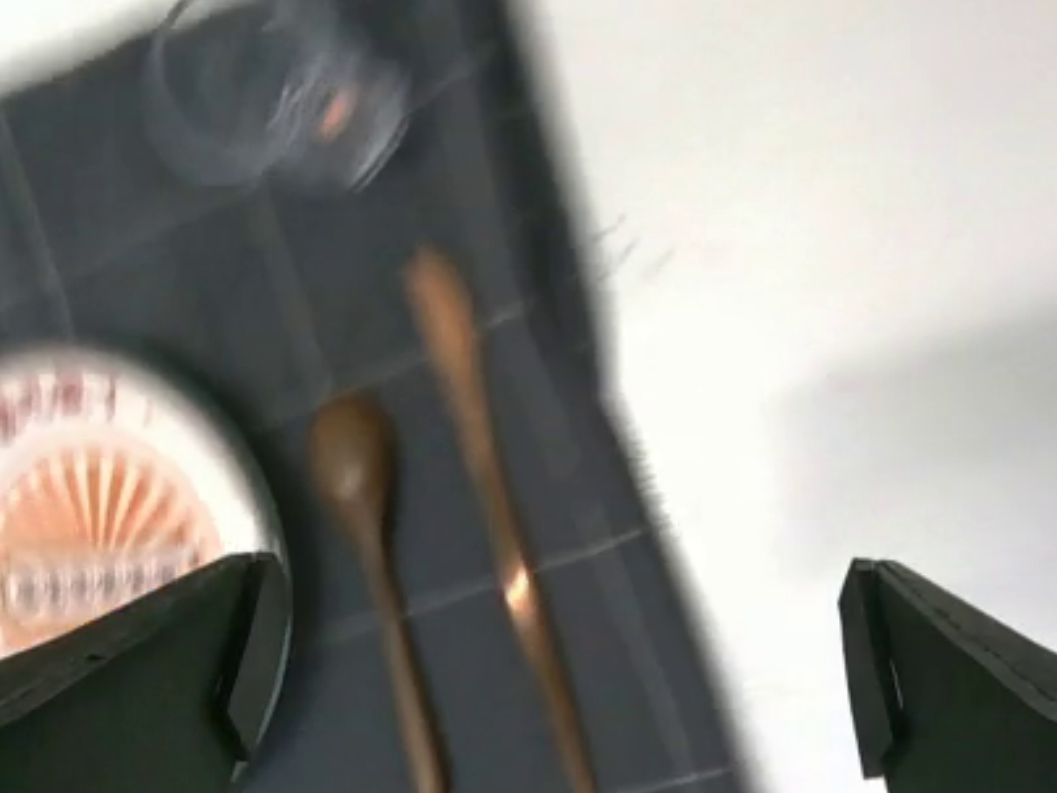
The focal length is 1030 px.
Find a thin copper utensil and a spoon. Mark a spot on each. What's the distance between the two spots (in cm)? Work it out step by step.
Thin copper utensil: pixel (438, 299), depth ≈ 37.5 cm
Spoon: pixel (351, 443), depth ≈ 38.1 cm
Offset in the image plane ≈ 6.2 cm
Depth offset = 38.1 - 37.5 = 0.6 cm
Distance = √(offset in the image plane² + depth offset²) = √(6.2² + 0.6²) = 6.2 cm
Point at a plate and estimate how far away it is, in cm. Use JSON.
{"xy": [66, 485], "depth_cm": 42.3}
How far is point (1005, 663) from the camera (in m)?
0.102
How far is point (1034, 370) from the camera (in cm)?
33.0
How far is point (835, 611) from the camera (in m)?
0.350
